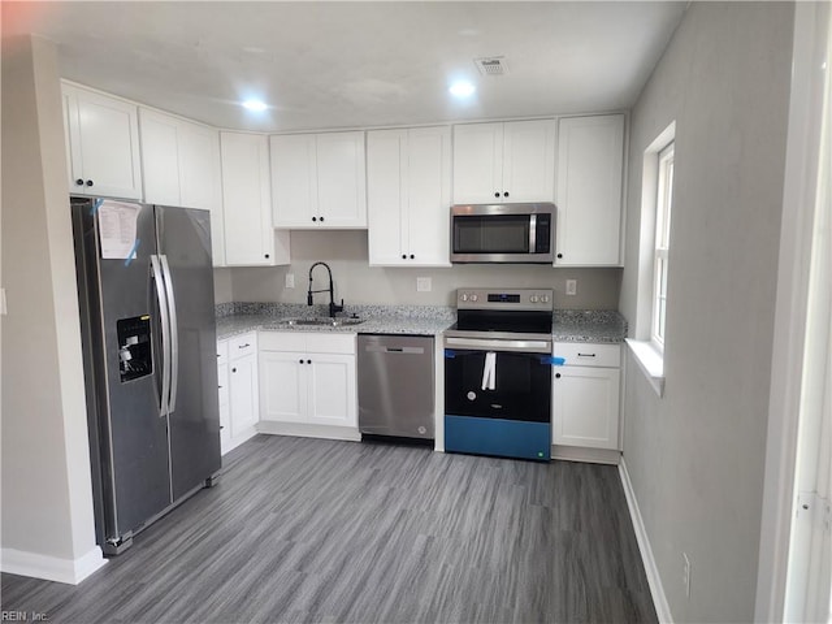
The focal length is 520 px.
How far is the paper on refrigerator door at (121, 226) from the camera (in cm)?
245.7
